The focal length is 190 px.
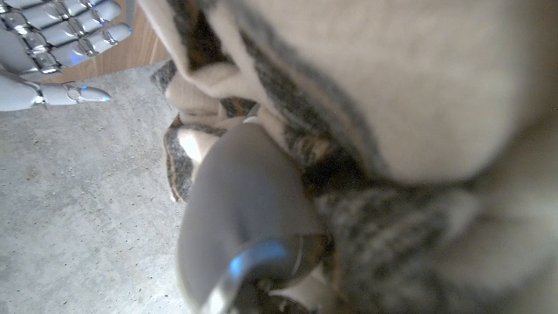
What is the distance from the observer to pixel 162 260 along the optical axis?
0.73 m

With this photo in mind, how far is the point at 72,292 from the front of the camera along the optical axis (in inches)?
23.13

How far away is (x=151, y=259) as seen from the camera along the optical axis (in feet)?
2.33

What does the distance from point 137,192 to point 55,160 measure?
224mm

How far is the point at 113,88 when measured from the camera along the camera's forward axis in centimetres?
68.2

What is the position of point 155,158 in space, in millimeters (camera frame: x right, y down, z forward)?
(-475, -29, 738)

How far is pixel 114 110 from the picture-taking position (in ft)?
2.23

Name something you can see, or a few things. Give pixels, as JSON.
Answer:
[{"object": "scarf", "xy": [418, 104]}]

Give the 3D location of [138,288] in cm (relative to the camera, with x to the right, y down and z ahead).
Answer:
(-49.8, 39.3, 67.9)

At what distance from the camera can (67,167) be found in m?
0.60

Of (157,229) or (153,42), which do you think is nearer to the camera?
(153,42)

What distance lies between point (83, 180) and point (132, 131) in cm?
20.3

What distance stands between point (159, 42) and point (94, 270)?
711 millimetres

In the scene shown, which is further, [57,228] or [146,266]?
[146,266]

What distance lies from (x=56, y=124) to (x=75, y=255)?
0.38m

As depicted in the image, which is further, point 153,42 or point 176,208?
point 176,208

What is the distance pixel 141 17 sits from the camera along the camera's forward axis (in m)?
0.50

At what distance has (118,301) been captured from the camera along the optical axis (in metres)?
0.65
